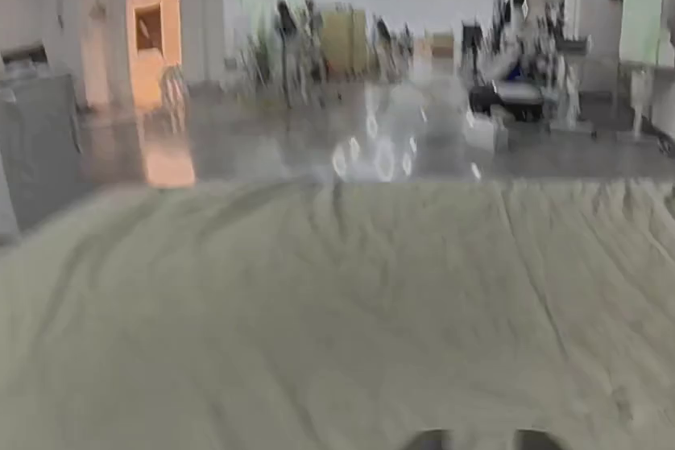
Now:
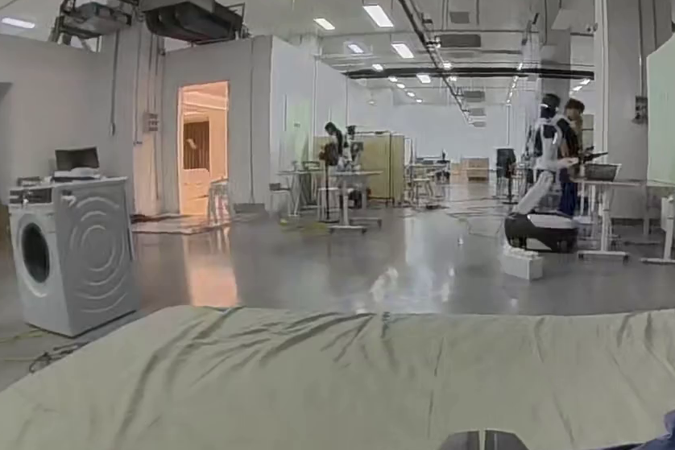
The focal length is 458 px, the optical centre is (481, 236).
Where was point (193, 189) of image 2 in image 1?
[146, 75]
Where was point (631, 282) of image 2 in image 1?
[599, 158]
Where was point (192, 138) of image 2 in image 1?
[144, 24]
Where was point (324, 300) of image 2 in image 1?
[276, 172]
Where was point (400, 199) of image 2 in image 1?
[361, 72]
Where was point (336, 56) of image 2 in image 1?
out of view
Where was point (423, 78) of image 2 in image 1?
out of view
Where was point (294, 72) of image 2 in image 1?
out of view
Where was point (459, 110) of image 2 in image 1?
out of view
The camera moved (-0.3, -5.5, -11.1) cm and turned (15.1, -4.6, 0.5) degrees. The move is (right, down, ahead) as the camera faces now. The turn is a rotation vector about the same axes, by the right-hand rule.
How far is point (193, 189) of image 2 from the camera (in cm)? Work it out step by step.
In image 1: (146, 75)
Lens distortion: too large to triangulate
Estimated depth ≈ 662.4 cm
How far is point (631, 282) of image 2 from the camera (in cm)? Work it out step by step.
In image 1: (599, 158)
Lens distortion: small
Corrected for the turn = (599, 158) rotated by (-15.1, 4.6, -0.5) degrees = (638, 278)
Parallax in x = 638 − 631 = 7 px, too small to triangulate
Estimated depth ≈ 339.2 cm
